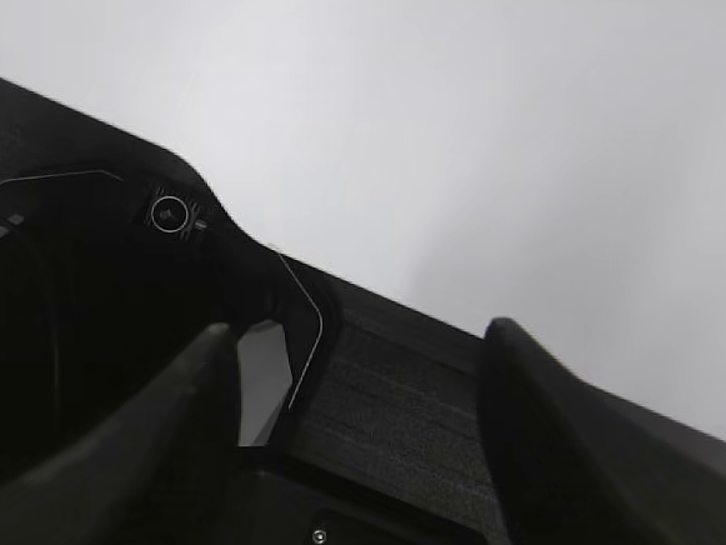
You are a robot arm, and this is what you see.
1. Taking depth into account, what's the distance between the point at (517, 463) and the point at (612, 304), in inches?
roughly 8.4 in
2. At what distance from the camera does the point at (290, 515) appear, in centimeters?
Its depth is about 27.1 cm.
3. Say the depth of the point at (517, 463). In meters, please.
Roughly 0.099 m from the viewpoint.
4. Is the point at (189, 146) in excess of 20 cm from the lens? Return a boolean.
True
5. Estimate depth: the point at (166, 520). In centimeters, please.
About 8.2 cm.
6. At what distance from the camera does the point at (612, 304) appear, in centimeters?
Approximately 29.0 cm.
